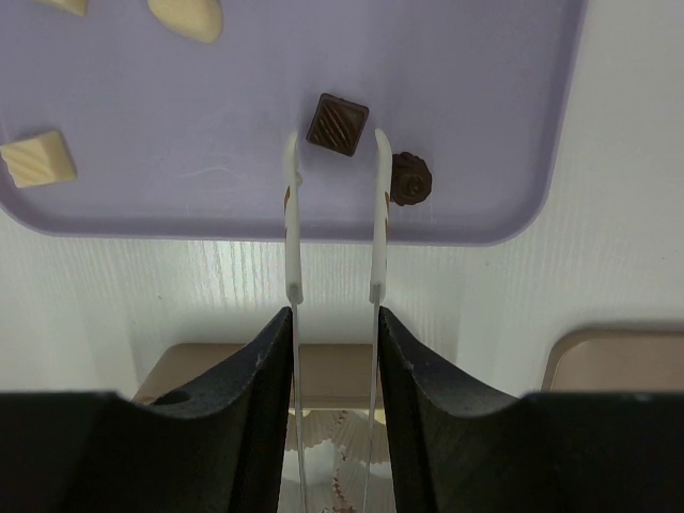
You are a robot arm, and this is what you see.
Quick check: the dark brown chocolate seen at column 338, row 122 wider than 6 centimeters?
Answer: no
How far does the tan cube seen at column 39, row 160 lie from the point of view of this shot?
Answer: Approximately 21.7 centimeters.
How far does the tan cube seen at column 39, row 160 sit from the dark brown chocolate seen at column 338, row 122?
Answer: The distance is about 15.8 centimeters.
